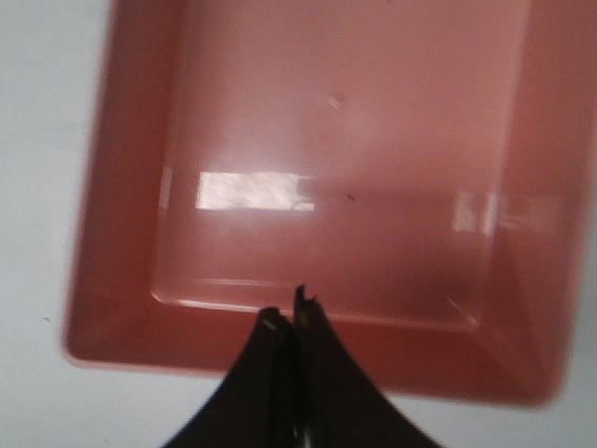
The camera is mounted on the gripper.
Prompt: what's the real distance the point at (547, 375) to the point at (575, 197)
In m, please. Roughly is fine.
Response: About 0.08 m.

Prompt: How far from the point at (395, 221) is the point at (535, 92) in m? Roughly is fine.
Response: About 0.11 m, straight-line.

Prompt: Give an estimate of the distance between the point at (453, 75) and the point at (520, 144). In m, please. Roughly is fine.
Response: Looks like 0.06 m.

Prompt: Judge whether the point at (520, 144) lies more than 0.5 m away from the camera. Write 1 for yes and 0 for no.
Response: 0

Prompt: the depth at the point at (395, 221) in m? Roughly is fine.
Response: The depth is 0.34 m.

Prompt: Estimate how far from the lens the point at (535, 92) is. In m, please. Roughly is fine.
Response: That's 0.30 m.

Prompt: Let me know the depth of the point at (547, 375). In m, please. Roughly is fine.
Response: About 0.25 m from the camera.

Prompt: Depth order question: does the point at (453, 75) come after the point at (575, 197) going away from the camera? Write 1 for yes and 0 for no.
Response: 1

